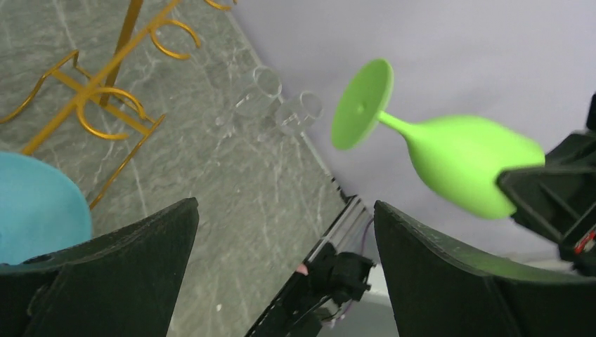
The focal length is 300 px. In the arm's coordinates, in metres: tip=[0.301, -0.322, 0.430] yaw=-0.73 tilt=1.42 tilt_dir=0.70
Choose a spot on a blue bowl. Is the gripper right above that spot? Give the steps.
Blue bowl: at (44, 208)
Spot straight below the gripper: (98, 281)
Gap right in the picture ≈ -0.088 m
Gap up in the picture ≈ -0.006 m, after correcting for the viewing angle (in raw pixels, the point is above the landing spot)
Picture right, in the arm's axes = (cos(yaw), sin(yaw)) = (cos(-0.73), sin(-0.73)) = (0.745, -0.667)
Picture up, in the arm's axes = (-sin(yaw), cos(yaw)) = (0.667, 0.745)
Move = gap right × picture right + gap up × picture up = -0.088 × (0.745, -0.667) + (-0.006) × (0.667, 0.745) = (-0.070, 0.054) m
New position = tip + move = (0.301, -0.322) + (-0.070, 0.054) = (0.231, -0.268) m
Distance to move = √((-0.070)² + 0.054²) = 0.088 m
Lined up (within 0.02 m)? 0.088 ≥ 0.02, so no
